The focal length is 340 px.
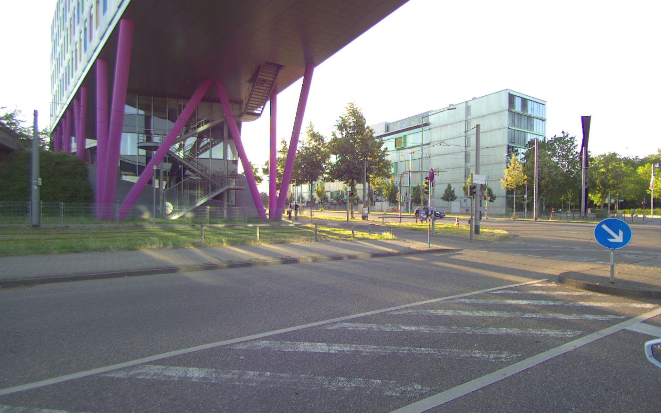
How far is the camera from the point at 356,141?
124ft

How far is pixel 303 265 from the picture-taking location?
9.29 m

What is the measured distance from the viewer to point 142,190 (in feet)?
108

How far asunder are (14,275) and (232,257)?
4.58 meters

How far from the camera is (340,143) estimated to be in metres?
37.2

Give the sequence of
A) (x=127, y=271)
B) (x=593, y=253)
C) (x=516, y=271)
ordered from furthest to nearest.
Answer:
(x=593, y=253), (x=516, y=271), (x=127, y=271)

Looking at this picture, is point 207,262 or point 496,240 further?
point 496,240

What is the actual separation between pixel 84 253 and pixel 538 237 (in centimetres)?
1995

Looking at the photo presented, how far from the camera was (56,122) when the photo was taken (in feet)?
154

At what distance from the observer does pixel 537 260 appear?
10.5m

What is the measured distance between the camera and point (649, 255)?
11.4m

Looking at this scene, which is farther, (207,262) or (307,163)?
(307,163)

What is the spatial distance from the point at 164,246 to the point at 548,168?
67.5 m

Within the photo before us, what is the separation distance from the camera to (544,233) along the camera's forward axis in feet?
65.2

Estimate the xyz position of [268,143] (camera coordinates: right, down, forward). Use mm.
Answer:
(-6199, -6135, 32740)

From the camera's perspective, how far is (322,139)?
48.9 m

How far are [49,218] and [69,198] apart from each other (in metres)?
7.62

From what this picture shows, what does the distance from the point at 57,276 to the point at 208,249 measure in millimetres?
4094

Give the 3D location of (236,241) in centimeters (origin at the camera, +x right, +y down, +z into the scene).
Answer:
(-367, 120, 1293)

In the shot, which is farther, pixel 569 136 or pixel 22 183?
pixel 569 136

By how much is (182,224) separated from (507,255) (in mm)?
18703

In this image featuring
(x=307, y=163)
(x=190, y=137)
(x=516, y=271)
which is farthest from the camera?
(x=307, y=163)

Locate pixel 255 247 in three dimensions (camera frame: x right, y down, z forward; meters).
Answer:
(-2.70, 1.29, 11.76)
